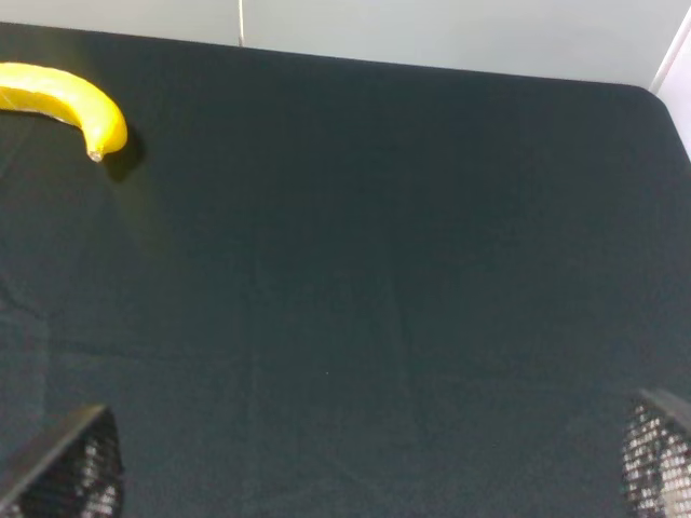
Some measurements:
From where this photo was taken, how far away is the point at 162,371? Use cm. About 38.3 cm.
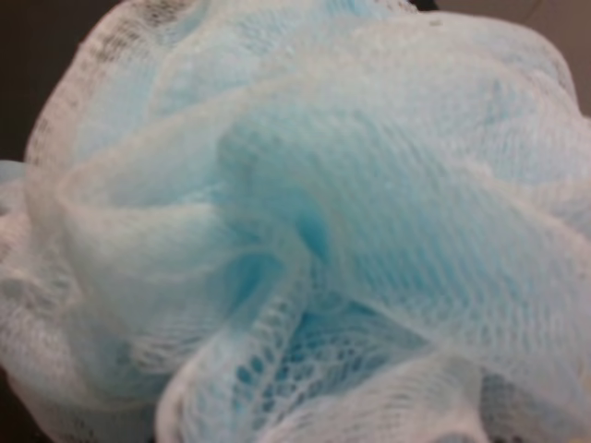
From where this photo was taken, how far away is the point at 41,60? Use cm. About 34.7 cm.
